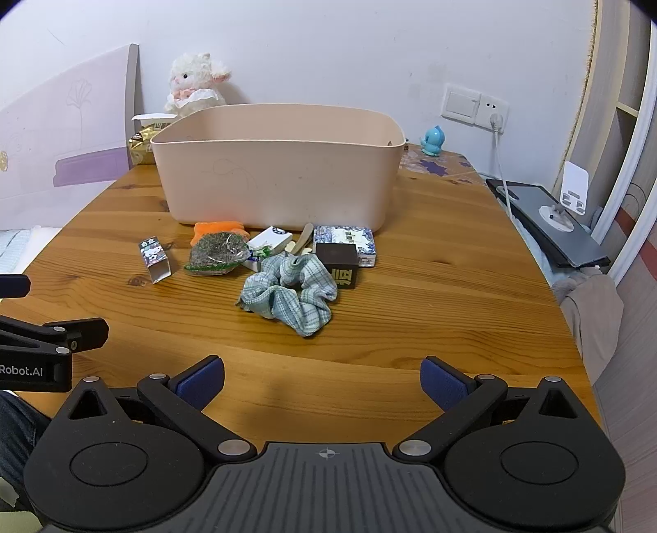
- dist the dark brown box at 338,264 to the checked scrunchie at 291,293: 5.4cm
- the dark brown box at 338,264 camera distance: 26.8cm
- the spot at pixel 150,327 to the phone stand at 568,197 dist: 71.1cm
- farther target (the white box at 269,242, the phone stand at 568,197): The phone stand
